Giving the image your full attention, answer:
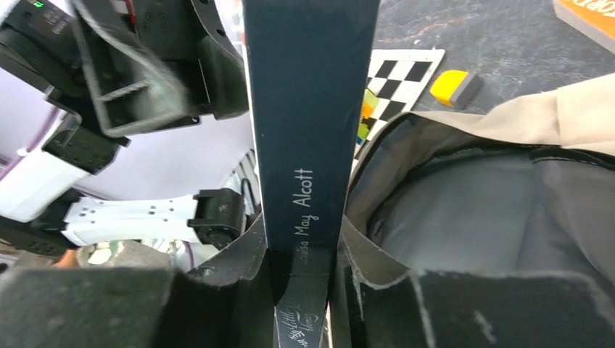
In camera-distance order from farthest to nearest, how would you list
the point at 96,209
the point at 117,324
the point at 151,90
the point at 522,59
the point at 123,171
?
the point at 123,171 → the point at 96,209 → the point at 522,59 → the point at 151,90 → the point at 117,324

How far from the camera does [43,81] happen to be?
0.274 metres

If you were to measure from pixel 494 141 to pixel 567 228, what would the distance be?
0.418ft

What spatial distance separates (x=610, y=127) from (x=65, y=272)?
0.342 meters

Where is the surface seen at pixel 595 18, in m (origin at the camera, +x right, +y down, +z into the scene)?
(0.280, -0.152, 0.303)

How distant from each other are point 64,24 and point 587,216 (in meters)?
0.416

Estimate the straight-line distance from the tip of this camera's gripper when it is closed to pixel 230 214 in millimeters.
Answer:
348

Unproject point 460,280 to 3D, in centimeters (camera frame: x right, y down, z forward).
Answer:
(1.7, 1.1, 3.4)

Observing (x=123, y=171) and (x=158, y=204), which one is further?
(x=123, y=171)

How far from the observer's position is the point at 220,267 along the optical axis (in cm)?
7.6

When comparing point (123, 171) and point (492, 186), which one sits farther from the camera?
point (123, 171)

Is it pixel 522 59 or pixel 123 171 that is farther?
pixel 123 171

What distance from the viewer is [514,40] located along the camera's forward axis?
386 millimetres

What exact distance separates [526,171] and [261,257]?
306 mm

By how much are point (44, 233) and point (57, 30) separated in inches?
13.10

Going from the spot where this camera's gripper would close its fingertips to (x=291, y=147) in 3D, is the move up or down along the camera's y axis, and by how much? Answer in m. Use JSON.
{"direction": "up", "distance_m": 0.023}

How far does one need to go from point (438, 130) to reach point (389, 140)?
2.52 inches

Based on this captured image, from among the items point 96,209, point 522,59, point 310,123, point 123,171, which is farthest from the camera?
point 123,171

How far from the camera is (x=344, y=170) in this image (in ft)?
0.251

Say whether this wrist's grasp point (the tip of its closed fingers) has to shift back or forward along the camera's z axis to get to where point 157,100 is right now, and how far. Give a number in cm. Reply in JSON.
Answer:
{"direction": "forward", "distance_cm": 2.7}

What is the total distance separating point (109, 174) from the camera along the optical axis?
2.323ft

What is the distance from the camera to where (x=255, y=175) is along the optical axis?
71.8 centimetres

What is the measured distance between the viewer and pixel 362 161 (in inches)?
13.01

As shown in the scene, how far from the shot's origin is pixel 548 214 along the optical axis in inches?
9.51

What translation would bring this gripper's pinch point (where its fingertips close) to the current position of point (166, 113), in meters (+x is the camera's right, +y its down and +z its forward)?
(-0.076, -0.051, 0.024)

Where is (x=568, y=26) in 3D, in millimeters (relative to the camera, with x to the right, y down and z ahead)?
(290, -164, 344)

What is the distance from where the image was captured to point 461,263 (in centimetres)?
30.1
